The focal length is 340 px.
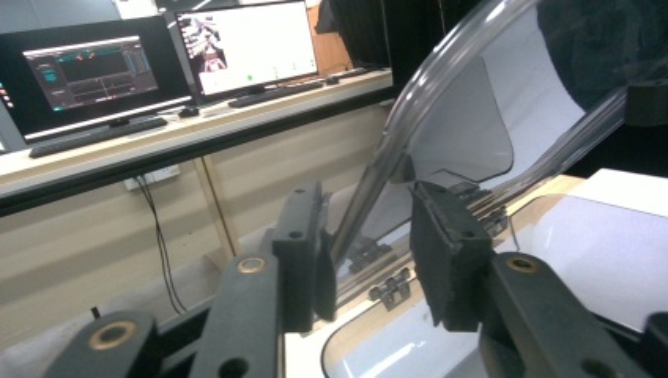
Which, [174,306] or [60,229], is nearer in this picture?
[60,229]

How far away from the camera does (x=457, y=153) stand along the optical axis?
147mm

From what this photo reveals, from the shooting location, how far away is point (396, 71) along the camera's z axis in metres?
1.231

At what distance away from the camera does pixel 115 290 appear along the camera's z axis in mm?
1160

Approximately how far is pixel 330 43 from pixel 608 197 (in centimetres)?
159.9

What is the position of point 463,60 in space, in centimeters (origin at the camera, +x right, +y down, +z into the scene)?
(3.7, -3.7, 9.8)

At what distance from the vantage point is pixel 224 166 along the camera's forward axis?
4.301ft

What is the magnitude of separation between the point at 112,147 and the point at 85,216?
0.236 metres

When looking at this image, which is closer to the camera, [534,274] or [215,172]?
[534,274]

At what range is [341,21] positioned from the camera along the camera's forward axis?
184.2 cm

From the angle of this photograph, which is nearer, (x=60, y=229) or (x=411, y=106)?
(x=411, y=106)

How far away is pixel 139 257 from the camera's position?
117.4cm

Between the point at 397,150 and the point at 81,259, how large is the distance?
130.2 centimetres

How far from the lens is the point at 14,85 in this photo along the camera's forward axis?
45.86 inches

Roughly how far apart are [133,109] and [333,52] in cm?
99.3

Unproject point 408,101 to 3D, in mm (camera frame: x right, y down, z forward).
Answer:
(22, -26, 100)

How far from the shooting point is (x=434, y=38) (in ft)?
4.089

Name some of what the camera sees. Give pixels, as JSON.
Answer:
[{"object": "desk", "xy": [196, 133]}]
